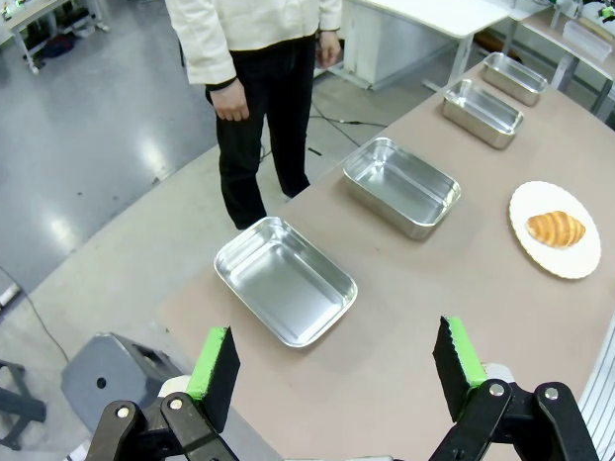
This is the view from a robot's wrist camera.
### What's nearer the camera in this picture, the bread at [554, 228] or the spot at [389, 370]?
the spot at [389, 370]

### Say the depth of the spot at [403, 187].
approx. 2.1ft

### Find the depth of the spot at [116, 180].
approx. 6.1ft

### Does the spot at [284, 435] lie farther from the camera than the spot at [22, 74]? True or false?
false

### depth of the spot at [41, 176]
approx. 6.3ft

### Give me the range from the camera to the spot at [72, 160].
approx. 6.5ft

